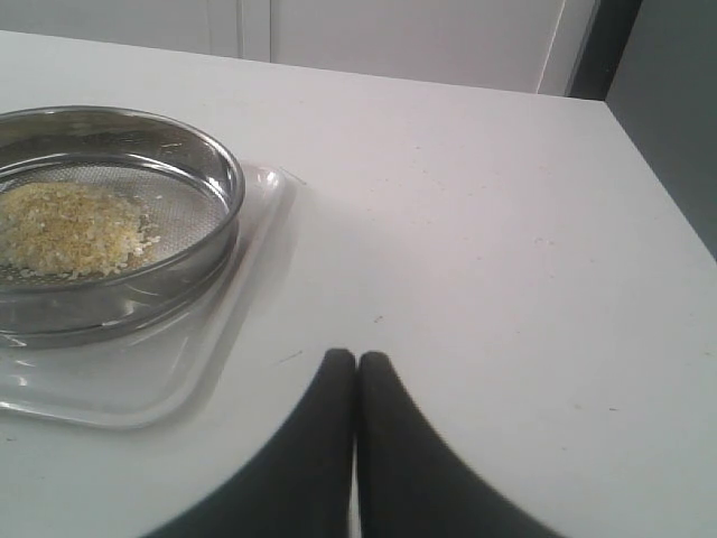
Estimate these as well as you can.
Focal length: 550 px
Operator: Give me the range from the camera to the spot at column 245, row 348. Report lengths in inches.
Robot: 12.7 inches
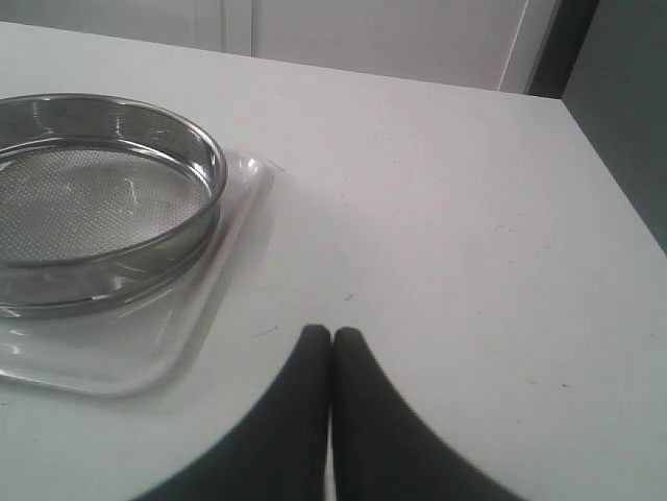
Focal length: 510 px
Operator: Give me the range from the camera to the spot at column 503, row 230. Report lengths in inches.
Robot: 17.1 inches
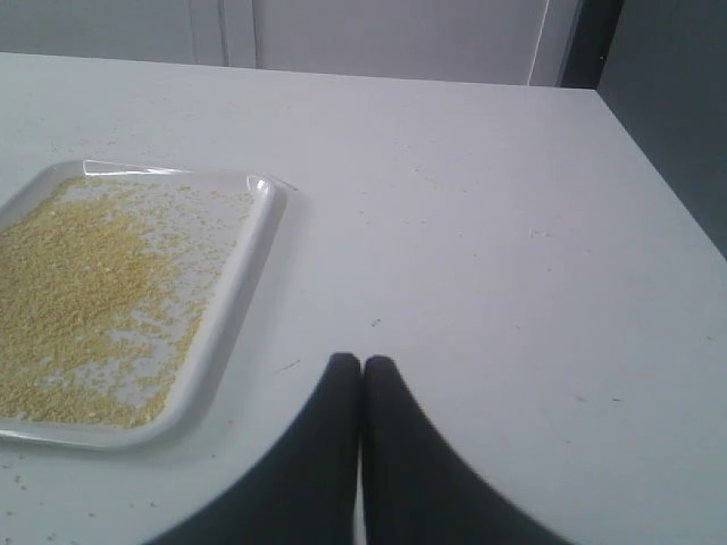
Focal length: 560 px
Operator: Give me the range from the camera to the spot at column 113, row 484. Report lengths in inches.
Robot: 10.3 inches
